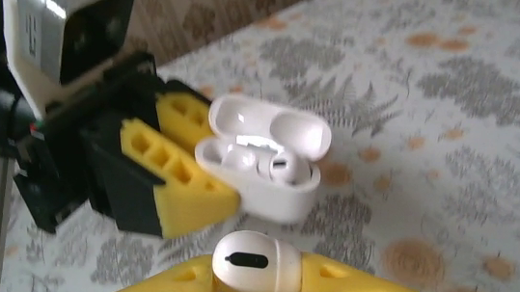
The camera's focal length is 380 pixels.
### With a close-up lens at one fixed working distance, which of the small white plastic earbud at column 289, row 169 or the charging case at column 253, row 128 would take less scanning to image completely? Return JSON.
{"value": "the small white plastic earbud"}

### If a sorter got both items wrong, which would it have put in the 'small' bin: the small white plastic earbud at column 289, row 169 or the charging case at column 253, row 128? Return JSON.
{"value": "the charging case"}

